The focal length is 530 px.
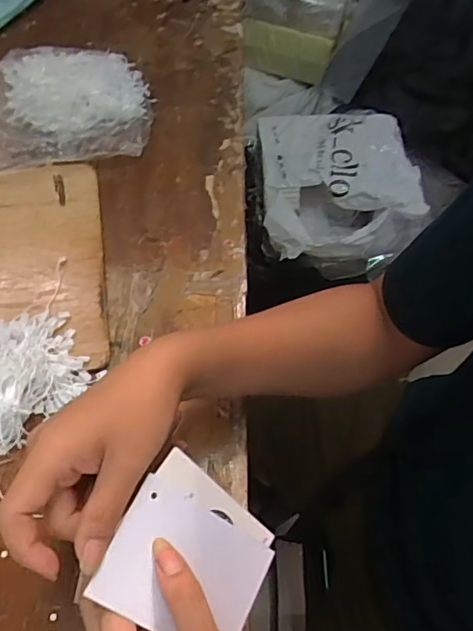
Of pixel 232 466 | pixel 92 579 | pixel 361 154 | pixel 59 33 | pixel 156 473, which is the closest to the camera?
pixel 92 579

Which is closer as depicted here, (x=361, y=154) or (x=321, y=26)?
(x=361, y=154)

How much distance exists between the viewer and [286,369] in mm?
390

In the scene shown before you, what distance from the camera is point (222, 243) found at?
1.711 ft

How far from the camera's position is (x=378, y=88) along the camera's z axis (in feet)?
3.793

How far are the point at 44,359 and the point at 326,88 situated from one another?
95.5cm

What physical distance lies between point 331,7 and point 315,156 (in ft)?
1.553

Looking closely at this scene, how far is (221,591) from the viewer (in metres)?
0.322

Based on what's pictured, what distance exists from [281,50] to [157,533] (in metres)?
1.150

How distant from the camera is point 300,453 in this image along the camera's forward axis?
1.984 feet

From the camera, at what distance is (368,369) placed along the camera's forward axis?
415 mm

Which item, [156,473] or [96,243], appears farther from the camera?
[96,243]

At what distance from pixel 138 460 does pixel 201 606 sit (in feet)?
0.279

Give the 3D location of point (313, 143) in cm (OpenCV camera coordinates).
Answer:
(14.0, -31.1, 96.2)

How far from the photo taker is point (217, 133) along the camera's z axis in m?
0.607

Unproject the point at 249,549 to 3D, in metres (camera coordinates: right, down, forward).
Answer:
(0.008, 0.147, 0.334)

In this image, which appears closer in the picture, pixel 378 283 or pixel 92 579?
pixel 92 579

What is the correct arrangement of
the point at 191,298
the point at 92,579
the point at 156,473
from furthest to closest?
the point at 191,298 → the point at 156,473 → the point at 92,579

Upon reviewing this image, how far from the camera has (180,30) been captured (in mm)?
709

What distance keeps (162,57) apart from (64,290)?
36.6cm

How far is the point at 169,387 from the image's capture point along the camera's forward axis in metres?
0.323

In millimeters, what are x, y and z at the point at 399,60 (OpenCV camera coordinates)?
(352, -551, 1150)

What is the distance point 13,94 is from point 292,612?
3.205ft
